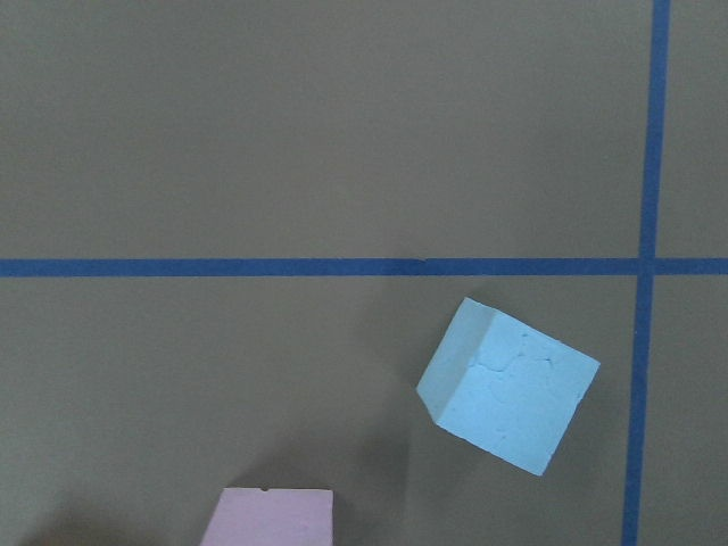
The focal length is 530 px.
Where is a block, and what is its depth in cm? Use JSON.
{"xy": [502, 386], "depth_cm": 25.0}
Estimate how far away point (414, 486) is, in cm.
31.1
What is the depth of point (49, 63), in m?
0.281
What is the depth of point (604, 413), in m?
0.316
